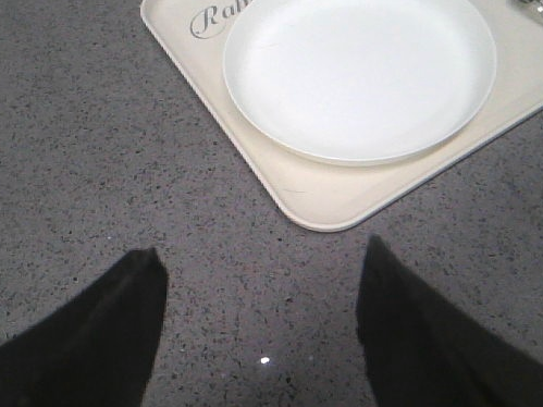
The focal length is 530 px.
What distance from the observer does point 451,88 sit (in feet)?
1.18

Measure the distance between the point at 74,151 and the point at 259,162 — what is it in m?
0.13

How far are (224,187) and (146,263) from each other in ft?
0.76

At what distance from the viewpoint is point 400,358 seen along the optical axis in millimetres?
100

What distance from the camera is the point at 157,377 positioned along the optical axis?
0.29 metres

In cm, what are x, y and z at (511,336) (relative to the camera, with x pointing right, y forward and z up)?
(12.2, 28.2, -6.7)

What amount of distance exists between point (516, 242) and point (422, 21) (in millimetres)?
180

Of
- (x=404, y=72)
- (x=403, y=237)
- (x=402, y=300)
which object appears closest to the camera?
(x=402, y=300)

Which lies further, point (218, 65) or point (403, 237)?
point (218, 65)

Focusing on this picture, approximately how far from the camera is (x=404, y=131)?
1.139 feet

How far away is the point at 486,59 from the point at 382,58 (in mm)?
69

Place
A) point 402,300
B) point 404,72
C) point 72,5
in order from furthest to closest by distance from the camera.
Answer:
1. point 72,5
2. point 404,72
3. point 402,300

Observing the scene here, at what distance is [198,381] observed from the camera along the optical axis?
28.7 cm

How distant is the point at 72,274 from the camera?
323 millimetres

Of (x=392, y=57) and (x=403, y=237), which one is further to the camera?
(x=392, y=57)

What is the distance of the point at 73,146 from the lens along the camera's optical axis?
1.218 ft

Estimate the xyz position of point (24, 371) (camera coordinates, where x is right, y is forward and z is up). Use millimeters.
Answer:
(-33, 73, -22)

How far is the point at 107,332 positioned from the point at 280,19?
35.1 centimetres

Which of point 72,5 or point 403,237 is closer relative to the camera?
point 403,237

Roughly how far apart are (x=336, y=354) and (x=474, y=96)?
0.19 m

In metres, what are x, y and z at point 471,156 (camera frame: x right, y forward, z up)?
(0.125, 0.336, 0.030)

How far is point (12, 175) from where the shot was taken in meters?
0.36

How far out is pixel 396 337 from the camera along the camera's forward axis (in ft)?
0.34
